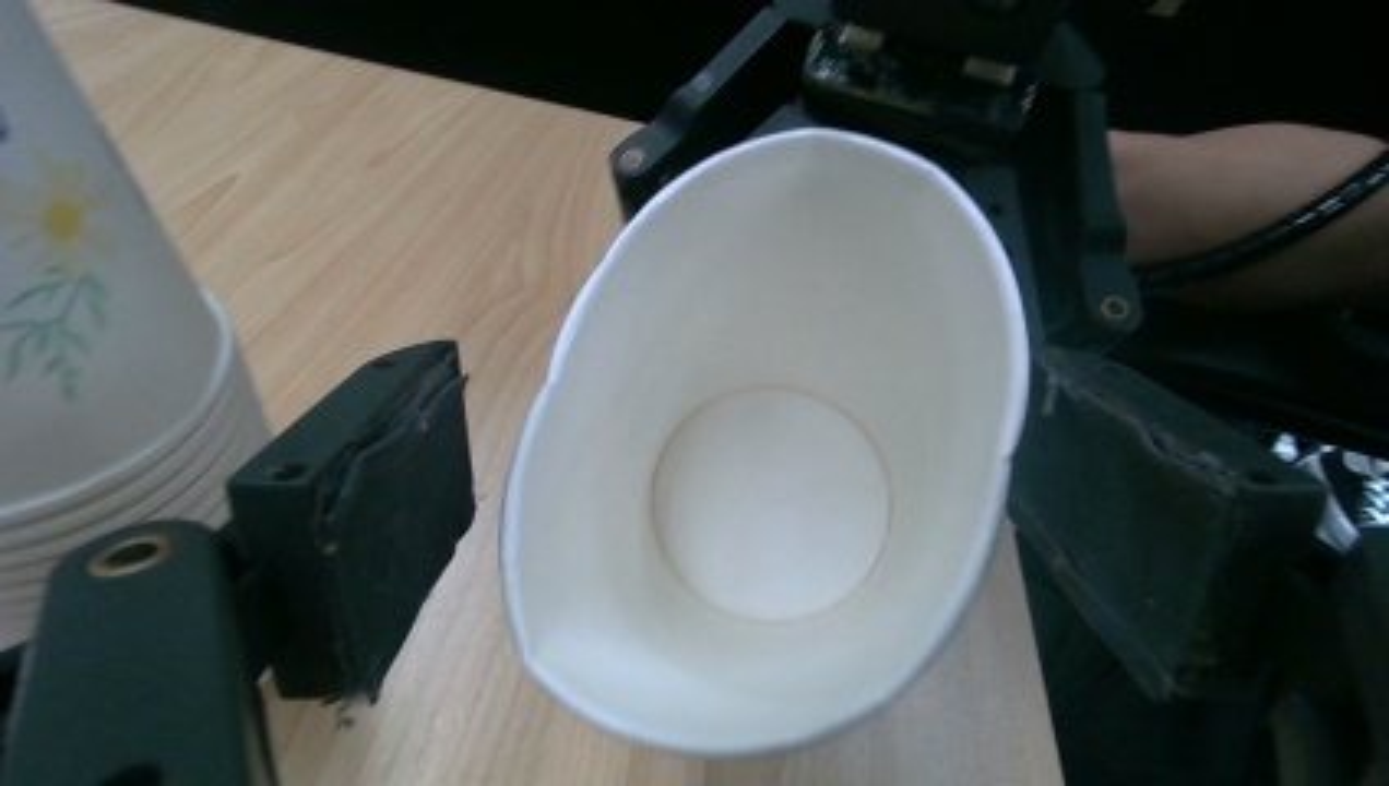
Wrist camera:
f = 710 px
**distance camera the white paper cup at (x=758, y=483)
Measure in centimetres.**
Maybe 13.6 cm.

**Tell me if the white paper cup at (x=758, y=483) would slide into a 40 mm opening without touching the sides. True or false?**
false

